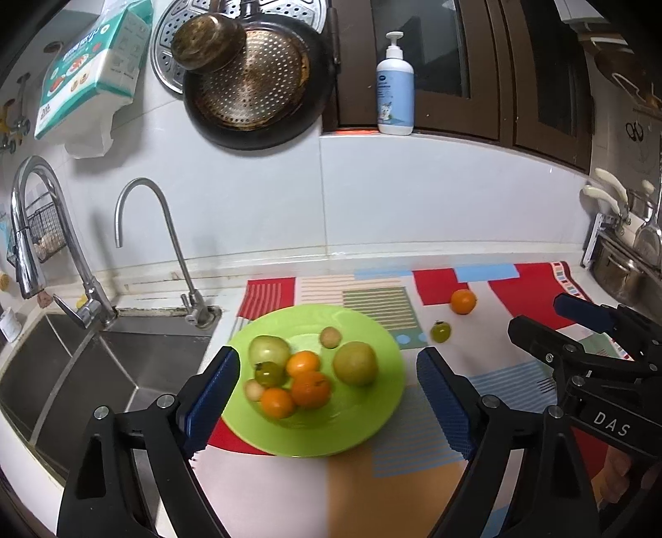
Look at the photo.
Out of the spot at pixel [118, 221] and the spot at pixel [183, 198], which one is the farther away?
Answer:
the spot at pixel [183, 198]
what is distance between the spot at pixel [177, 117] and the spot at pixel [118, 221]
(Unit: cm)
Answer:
approximately 23.5 cm
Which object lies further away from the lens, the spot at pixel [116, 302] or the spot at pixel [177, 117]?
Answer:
the spot at pixel [116, 302]
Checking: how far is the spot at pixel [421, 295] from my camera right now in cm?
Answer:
approximately 40.2 cm
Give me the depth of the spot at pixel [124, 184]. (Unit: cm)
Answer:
approximately 34.6 cm
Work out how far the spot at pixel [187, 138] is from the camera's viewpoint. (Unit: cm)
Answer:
approximately 32.0 cm
